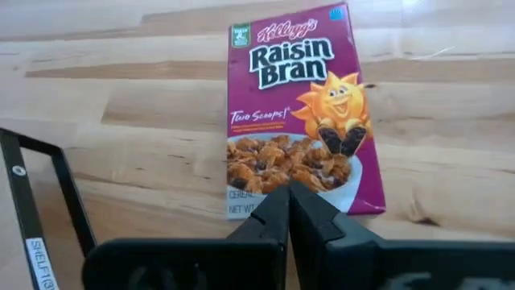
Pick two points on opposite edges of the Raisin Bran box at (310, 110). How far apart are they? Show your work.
True span ≈ 7.2 cm
Endpoints: (227, 113), (367, 108)
Span in the image = sqrt((367 - 227)^2 + (113 - 108)^2) = 140 px
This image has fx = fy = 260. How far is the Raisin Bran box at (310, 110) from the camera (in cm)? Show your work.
Depth = focal length * true span / span in the image = 260 * 7.2 / 140 = 13.4 cm
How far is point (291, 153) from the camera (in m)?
0.127
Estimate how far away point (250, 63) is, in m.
0.153
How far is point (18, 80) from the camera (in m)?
0.260
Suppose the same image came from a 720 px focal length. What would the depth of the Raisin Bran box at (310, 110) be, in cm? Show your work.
Depth = focal length * true span / span in the image = 720 * 7.2 / 140 = 37.0 cm
